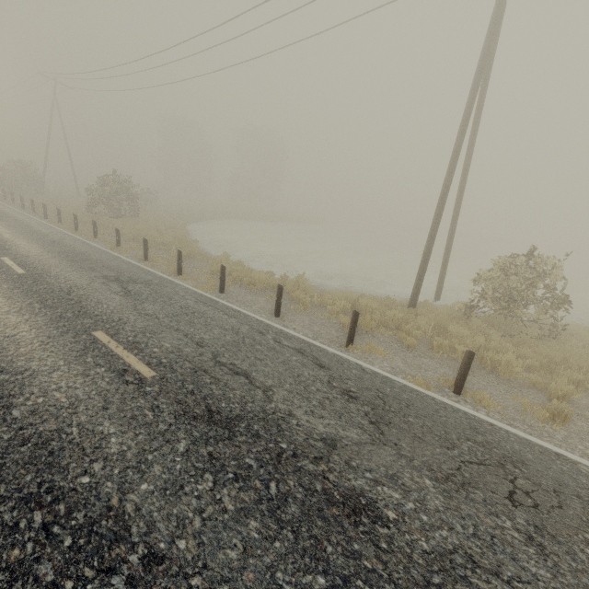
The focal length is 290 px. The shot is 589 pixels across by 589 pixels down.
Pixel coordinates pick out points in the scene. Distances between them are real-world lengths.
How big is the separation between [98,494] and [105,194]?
24498 millimetres

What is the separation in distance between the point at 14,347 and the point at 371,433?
21.7 ft

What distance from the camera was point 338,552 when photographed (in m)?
2.95

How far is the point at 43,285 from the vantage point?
839cm

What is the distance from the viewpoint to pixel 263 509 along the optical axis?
3262 millimetres

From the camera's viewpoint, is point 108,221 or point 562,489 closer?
point 562,489

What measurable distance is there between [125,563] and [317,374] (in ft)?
13.1

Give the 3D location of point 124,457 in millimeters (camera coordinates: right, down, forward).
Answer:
(-2105, 2025, 3650)

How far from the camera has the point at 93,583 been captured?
2.52 metres

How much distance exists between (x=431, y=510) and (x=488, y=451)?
5.85ft

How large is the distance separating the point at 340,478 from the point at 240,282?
9.15m

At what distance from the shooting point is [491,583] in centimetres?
287

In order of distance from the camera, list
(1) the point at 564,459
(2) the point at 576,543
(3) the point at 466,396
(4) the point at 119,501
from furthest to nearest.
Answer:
(3) the point at 466,396
(1) the point at 564,459
(2) the point at 576,543
(4) the point at 119,501

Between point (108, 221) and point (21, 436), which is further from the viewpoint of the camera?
point (108, 221)

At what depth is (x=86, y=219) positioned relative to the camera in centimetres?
2003

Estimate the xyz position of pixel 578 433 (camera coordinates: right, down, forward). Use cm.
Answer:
(544, 267, 564)

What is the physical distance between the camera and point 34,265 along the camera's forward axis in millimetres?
9938

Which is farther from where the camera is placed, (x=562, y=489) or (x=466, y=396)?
(x=466, y=396)

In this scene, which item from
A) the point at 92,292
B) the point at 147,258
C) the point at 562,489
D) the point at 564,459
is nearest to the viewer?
the point at 562,489

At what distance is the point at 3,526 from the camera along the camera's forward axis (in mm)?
2840

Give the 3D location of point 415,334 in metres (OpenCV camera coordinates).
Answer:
(3.58, 1.19, 8.72)

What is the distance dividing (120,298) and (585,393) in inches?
483

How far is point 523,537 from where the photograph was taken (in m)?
3.35
